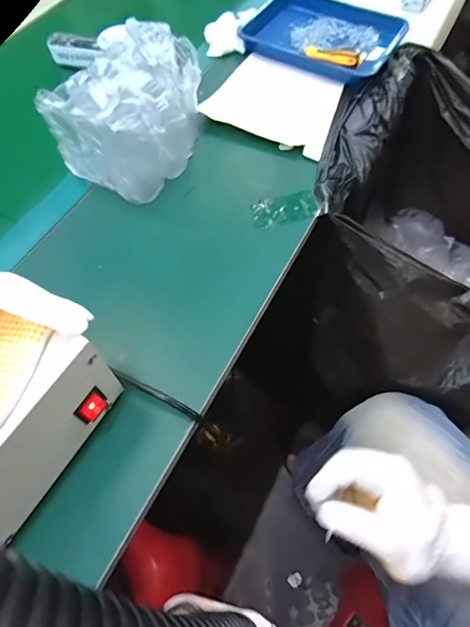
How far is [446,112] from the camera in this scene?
62.4cm

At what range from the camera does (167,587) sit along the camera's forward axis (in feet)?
1.764

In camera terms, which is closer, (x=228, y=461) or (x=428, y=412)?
(x=428, y=412)

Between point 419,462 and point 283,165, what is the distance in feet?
1.241

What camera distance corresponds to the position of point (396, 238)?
0.770 metres

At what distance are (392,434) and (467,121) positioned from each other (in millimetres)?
471

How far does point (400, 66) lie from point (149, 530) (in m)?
0.720

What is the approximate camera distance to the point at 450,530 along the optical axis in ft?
1.210

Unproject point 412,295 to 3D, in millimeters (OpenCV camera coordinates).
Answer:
(216, -22, 510)

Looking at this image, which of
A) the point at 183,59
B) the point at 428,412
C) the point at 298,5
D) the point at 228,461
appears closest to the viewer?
the point at 183,59

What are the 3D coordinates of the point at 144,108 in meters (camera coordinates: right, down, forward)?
(-0.087, -0.197, 0.400)

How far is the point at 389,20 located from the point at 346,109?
0.670 feet

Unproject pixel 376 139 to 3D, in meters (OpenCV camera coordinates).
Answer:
(0.180, -0.221, 0.530)

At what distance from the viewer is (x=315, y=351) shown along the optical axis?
2.283ft

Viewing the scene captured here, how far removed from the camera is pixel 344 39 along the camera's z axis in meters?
0.633

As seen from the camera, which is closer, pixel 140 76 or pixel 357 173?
pixel 140 76

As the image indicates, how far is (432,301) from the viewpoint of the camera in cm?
51.9

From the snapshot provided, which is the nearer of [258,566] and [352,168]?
[352,168]

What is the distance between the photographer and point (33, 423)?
41.2 cm

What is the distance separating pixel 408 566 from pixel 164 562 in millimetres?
344

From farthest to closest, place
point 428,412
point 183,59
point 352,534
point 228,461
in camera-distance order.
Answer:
1. point 228,461
2. point 428,412
3. point 183,59
4. point 352,534

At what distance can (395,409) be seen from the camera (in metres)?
0.518

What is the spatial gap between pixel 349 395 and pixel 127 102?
1.770 feet
